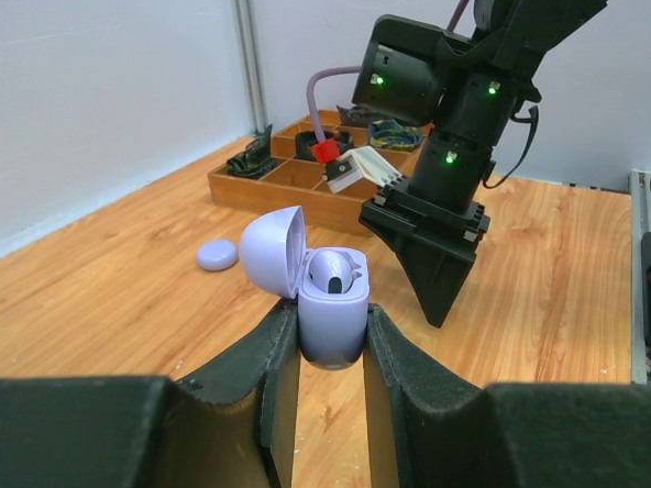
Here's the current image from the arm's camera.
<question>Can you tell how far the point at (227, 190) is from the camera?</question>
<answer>Close to 0.629 meters.</answer>
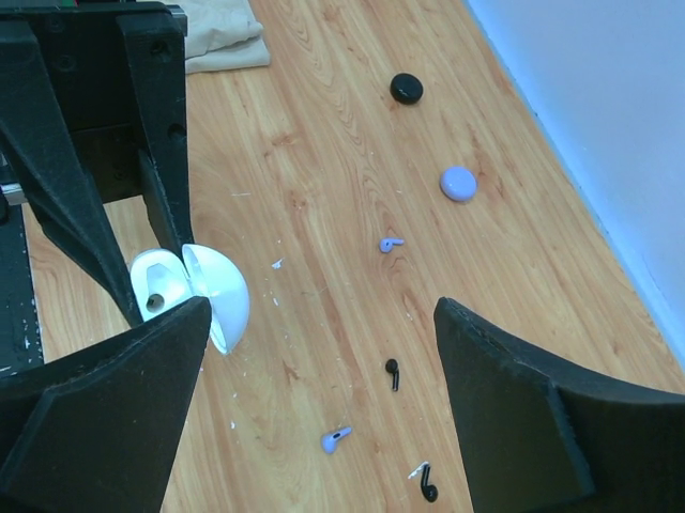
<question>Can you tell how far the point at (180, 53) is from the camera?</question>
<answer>Close to 0.160 meters.</answer>
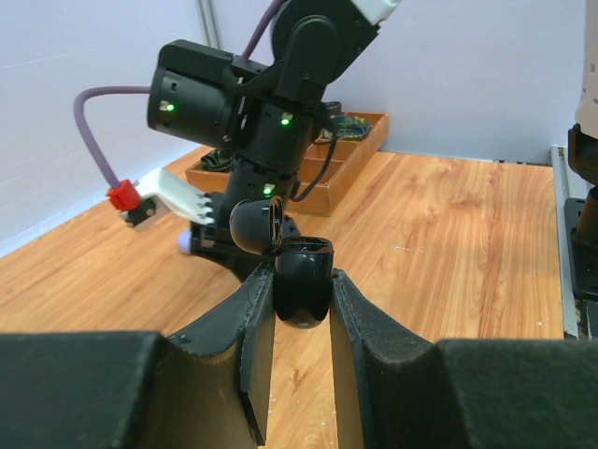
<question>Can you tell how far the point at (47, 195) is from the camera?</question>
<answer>Close to 0.609 meters.</answer>
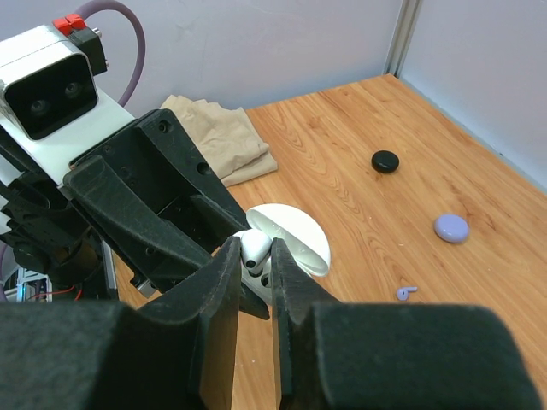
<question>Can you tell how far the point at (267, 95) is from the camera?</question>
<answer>Close to 0.770 meters.</answer>
